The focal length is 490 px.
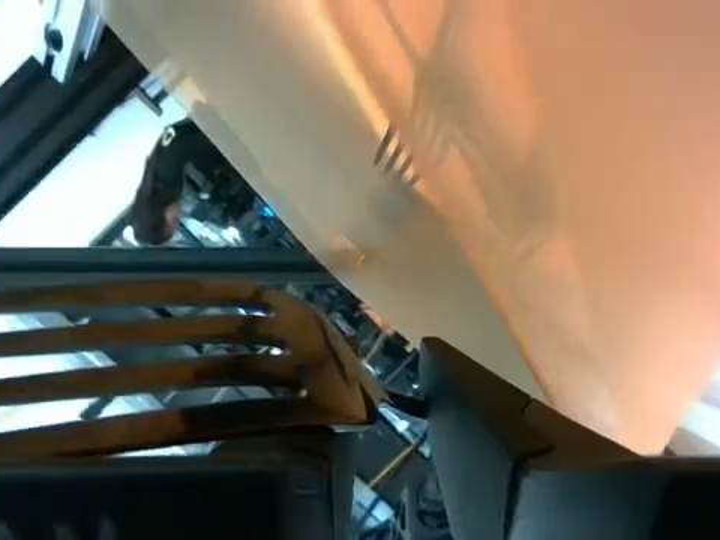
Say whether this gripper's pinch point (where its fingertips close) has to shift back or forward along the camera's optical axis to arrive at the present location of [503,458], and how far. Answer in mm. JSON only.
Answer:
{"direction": "back", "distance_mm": 49}

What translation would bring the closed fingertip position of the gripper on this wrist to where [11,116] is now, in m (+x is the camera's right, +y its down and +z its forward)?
(-0.192, -0.102, 0.140)

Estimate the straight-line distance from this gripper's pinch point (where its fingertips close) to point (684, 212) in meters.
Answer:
0.078

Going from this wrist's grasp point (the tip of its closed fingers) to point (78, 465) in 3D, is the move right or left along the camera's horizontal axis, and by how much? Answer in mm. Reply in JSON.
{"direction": "left", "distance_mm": 27}

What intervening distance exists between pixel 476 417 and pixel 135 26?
17.3 centimetres

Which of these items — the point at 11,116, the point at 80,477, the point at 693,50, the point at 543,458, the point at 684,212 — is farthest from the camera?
the point at 11,116

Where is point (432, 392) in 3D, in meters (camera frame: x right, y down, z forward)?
(0.013, 0.022, 0.089)

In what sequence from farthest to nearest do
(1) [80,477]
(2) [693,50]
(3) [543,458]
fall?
(2) [693,50] > (3) [543,458] > (1) [80,477]

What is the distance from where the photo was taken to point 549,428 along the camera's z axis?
65 mm

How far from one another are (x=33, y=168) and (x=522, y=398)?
0.939 ft

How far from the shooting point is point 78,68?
25.0 centimetres

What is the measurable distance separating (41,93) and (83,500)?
28.4 cm

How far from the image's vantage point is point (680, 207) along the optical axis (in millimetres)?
116

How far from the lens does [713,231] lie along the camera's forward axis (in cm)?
11.5

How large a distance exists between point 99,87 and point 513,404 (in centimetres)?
27.5

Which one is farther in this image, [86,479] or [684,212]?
[684,212]

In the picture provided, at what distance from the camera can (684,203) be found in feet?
0.374

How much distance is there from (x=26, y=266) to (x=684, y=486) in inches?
12.22

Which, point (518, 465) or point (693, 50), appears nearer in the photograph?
point (518, 465)

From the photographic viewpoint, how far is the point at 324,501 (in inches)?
1.85

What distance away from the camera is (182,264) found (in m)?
0.278

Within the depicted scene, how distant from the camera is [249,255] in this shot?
0.285m

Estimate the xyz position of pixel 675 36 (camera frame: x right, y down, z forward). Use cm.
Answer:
(5.3, -3.9, 8.3)

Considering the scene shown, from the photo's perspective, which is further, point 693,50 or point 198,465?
point 693,50

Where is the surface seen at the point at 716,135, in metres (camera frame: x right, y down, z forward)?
(0.068, -0.025, 0.094)

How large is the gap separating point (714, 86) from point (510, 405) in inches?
2.62

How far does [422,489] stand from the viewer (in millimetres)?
323
